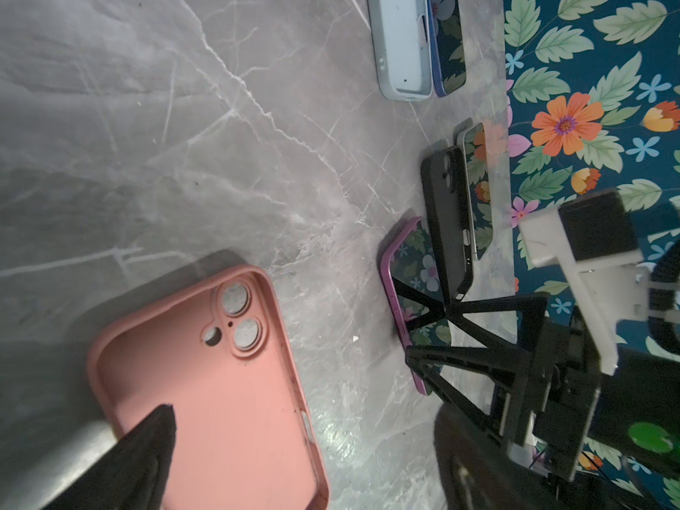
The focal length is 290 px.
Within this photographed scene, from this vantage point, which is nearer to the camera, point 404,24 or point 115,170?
point 115,170

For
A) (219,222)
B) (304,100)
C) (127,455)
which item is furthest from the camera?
(304,100)

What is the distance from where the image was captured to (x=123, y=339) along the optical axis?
95mm

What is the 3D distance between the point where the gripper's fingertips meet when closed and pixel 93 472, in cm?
5.7

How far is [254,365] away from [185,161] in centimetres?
9.4

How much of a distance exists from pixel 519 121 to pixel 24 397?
67.9 cm

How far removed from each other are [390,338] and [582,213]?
14.1cm

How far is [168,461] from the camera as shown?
0.268 ft

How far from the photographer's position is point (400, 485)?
0.252m

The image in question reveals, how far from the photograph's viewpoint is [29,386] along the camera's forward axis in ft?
0.251

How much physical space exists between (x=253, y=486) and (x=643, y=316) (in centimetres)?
22.6

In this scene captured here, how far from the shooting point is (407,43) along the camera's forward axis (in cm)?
24.3

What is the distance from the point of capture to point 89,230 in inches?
3.47

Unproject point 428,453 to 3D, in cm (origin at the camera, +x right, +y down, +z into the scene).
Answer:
(8.6, 18.5, 29.3)

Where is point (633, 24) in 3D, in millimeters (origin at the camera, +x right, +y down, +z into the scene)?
(399, -297, 449)

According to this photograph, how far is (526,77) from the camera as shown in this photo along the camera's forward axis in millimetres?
528

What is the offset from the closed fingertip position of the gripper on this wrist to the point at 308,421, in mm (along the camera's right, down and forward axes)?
(-7, 38, 69)

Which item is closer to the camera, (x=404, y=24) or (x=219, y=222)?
(x=219, y=222)

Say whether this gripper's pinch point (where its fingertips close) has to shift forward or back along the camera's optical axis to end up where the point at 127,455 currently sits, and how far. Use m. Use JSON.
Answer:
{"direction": "back", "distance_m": 0.028}

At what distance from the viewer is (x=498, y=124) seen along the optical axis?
18.26 inches

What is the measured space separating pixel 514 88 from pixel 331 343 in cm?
57.2

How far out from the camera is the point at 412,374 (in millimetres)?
266

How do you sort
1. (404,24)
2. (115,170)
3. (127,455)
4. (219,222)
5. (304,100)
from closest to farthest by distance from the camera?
1. (127,455)
2. (115,170)
3. (219,222)
4. (304,100)
5. (404,24)

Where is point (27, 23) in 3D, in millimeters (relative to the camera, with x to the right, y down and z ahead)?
(-95, -67, 76)

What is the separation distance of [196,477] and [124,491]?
70 mm

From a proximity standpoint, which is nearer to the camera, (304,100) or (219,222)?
(219,222)

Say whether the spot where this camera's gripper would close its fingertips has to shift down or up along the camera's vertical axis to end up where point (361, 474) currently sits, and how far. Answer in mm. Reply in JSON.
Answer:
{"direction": "down", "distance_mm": 98}
